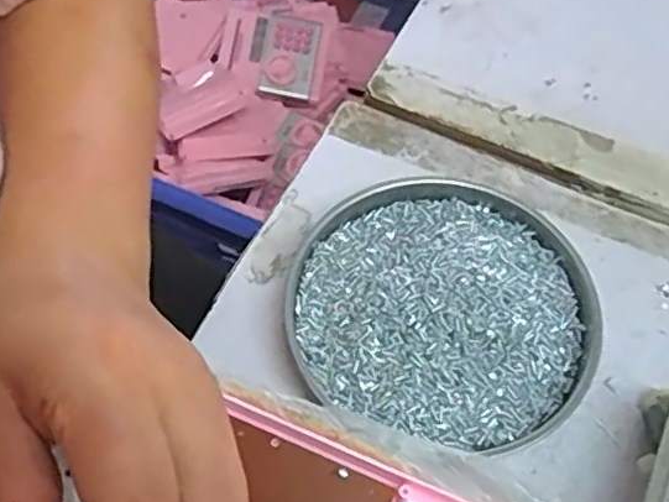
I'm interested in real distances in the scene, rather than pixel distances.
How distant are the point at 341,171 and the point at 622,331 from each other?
160mm

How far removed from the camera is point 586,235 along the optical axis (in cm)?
37.8

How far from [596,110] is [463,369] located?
18.1 centimetres

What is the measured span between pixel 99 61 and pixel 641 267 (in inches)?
10.68

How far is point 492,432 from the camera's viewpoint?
30.7cm

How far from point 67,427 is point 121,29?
0.209 metres

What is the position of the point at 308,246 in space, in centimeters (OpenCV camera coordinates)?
(-1.2, -0.2, 35.1)

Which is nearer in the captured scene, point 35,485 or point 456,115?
point 35,485

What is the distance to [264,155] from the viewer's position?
1010mm

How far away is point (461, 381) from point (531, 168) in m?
0.137

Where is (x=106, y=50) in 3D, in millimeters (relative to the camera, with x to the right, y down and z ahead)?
(-97, -86, 319)

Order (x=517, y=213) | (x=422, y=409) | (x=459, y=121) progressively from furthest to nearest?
1. (x=459, y=121)
2. (x=517, y=213)
3. (x=422, y=409)

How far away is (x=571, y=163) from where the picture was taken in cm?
39.2

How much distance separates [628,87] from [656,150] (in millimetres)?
45

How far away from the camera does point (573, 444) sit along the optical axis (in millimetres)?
323

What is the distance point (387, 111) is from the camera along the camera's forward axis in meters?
0.414

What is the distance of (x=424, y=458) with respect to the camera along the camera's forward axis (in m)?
0.281

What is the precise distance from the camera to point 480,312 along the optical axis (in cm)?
32.5

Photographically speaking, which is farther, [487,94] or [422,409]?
[487,94]

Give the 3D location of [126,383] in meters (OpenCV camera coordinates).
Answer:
(-0.053, 0.034, 0.187)

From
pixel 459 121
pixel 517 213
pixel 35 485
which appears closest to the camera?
pixel 35 485

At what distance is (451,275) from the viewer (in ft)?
1.079
